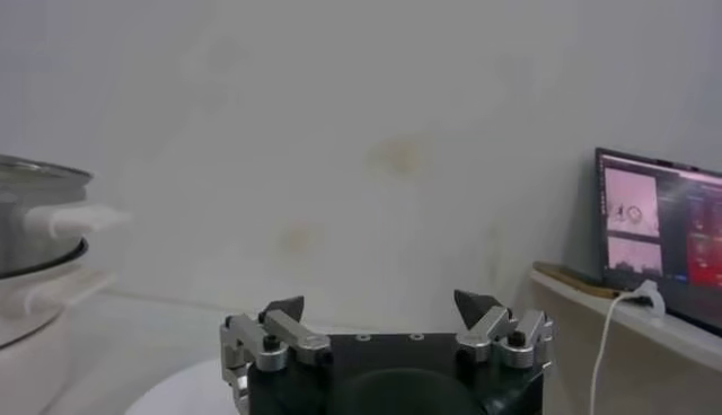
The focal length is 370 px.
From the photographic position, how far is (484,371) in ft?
0.451

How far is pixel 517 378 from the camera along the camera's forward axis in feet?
0.441

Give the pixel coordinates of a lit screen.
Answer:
[659, 231]

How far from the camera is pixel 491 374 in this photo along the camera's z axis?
0.444ft
